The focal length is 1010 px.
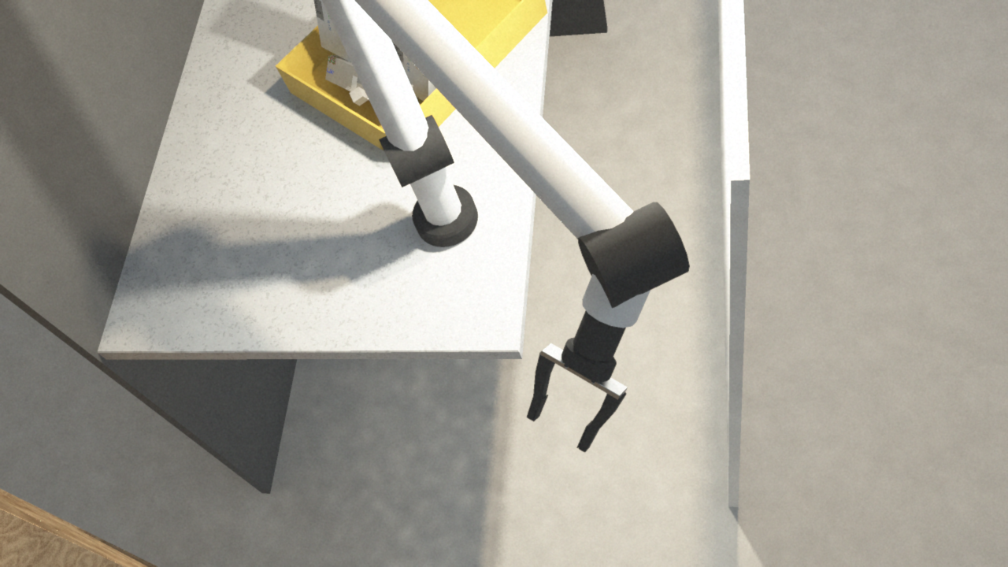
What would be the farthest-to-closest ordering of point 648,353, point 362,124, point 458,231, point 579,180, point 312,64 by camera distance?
point 648,353
point 312,64
point 362,124
point 458,231
point 579,180

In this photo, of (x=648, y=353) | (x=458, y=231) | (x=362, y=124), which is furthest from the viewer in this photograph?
(x=648, y=353)

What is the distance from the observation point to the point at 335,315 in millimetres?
1620

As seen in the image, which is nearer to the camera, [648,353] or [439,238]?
[439,238]

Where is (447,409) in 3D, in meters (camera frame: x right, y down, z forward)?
(-0.130, 0.290, 2.326)

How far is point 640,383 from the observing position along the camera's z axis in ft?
7.436

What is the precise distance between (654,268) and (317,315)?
2.546 ft

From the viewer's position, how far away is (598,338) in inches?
41.55

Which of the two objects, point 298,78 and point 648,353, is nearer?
point 298,78

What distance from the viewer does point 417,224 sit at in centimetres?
163.3

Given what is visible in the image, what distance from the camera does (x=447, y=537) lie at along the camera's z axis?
2179 mm

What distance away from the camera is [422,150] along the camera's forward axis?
4.797ft

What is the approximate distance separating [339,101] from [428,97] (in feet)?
0.711

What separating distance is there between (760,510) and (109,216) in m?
1.386

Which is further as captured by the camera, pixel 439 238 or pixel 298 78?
pixel 298 78

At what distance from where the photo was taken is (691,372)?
7.401 ft

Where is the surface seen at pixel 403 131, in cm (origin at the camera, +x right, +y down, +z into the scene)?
(-14.3, -21.7, 143.4)

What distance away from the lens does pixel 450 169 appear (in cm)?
171.8

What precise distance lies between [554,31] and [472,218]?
52.55 inches

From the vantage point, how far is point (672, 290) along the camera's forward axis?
2.364 m

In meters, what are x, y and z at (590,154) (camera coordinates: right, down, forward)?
(0.223, -0.333, 2.598)

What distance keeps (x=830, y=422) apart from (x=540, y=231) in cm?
82.8

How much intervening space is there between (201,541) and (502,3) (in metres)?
1.363
